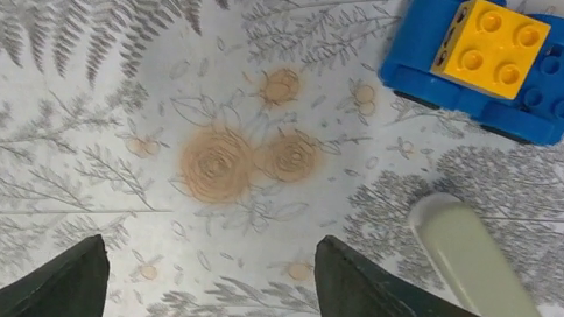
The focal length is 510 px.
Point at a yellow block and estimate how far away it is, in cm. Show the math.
Location: (493, 40)
Edges: (447, 32), (531, 65)
Size in the image = sqrt((531 - 447)^2 + (65 - 32)^2) = 90 px
True size: about 3.5 cm
Depth = focal length * true size / size in the image = 510 * 3.5 / 90 = 19.8 cm
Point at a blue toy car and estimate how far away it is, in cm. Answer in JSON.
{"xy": [531, 118], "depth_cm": 23.4}
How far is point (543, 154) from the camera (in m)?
0.266
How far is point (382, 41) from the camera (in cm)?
26.2
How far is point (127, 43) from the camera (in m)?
0.275
